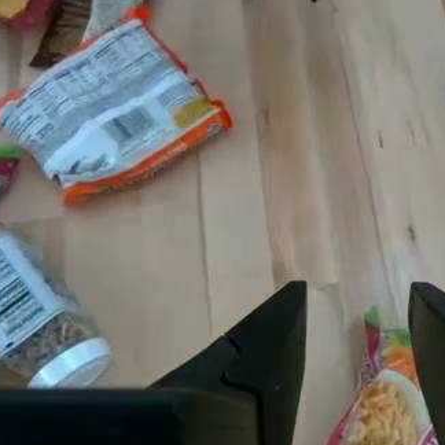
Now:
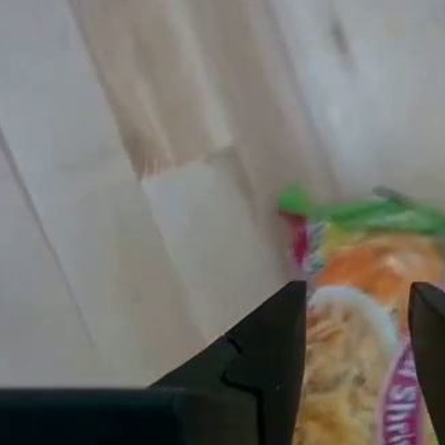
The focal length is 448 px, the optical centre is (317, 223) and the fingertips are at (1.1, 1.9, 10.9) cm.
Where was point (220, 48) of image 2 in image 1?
[340, 227]
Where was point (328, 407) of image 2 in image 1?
out of view
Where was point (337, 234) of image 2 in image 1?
[397, 341]
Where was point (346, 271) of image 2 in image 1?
[401, 364]
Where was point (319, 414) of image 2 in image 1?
out of view
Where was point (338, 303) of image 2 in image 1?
[393, 384]
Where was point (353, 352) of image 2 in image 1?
[397, 422]
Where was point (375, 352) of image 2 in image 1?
[412, 427]
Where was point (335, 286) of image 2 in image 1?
[392, 371]
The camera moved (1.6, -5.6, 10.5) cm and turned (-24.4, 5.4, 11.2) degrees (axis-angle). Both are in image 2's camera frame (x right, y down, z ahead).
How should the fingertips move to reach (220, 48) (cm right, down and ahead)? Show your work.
Same point in image 1: (340, 227)
Lens distortion: small
Corrected for the turn = (340, 227) rotated by (24.4, -5.4, -11.2) degrees = (278, 25)
Shift in x = 278 − 220 = 58 px
Pixels from centre = 278 − 317 = -39 px
Depth = (focal length × move right − pixels from centre × move ahead) ÷ shift = (448 × 1.6 − (-39) × 10.5) ÷ 58 = (716.8 − (-409.5)) ÷ 58 = 1126.3 ÷ 58 = 19.4 cm
Right of the camera = (x − centre x) × depth ÷ focal length = (220 − 317) × 19.4 ÷ 448 = -4.2 cm
Down from the camera = (y − centre y) × depth ÷ focal length = (48 − 223) × 19.4 ÷ 448 = -7.6 cm
From the fingertips = (right, down, depth) − fingertips = (-4.2, -7.6, 19.4) − (1.1, 1.9, 10.9) = (-5.3, -9.5, 8.5) cm
Is that point where the fingertips would close? no
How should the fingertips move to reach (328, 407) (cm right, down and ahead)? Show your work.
Same point in image 1: out of view, so can't triangulate
Depth ≈ 16.5 cm
Right of the camera = (x − centre x) × depth ÷ focal length = (328 − 317) × 16.5 ÷ 448 = 0.4 cm
Down from the camera = (y − centre y) × depth ÷ focal length = (407 − 223) × 16.5 ÷ 448 = 6.8 cm
From the fingertips = (right, down, depth) − fingertips = (0.4, 6.8, 16.5) − (1.1, 1.9, 10.9) = (-0.7, 4.9, 5.6) cm
Is that point where the fingertips would close? no
